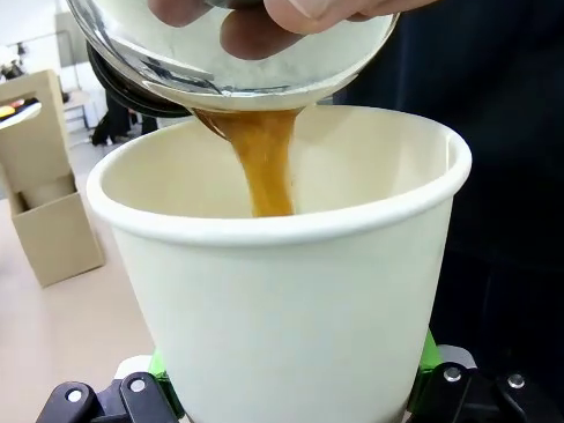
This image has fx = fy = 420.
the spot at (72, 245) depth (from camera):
424 mm.
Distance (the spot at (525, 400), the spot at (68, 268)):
459 mm.
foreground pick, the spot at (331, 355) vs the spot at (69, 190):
The spot at (331, 355).
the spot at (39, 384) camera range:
285 mm.
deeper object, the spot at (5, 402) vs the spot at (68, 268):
The spot at (68, 268).
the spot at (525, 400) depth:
81 mm.
